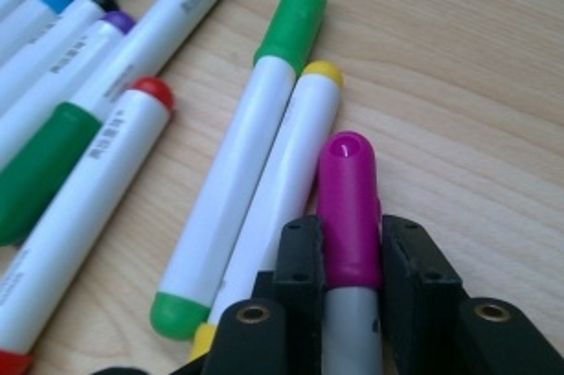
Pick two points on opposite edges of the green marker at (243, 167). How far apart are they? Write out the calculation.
Real size ≈ 1.5 cm
Edge pixels: (214, 156), (259, 174)
Size in the image = √((259 − 214)² + (174 − 156)²) = 48 px
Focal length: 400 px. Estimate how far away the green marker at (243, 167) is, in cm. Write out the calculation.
Distance = focal length × real size ÷ size in the image = 400 × 1.5 ÷ 48 = 12.5 cm
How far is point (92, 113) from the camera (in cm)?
12.5
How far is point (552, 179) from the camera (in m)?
0.125
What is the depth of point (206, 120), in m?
0.140
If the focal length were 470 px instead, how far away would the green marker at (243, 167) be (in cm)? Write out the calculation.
Distance = focal length × real size ÷ size in the image = 470 × 1.5 ÷ 48 = 14.7 cm
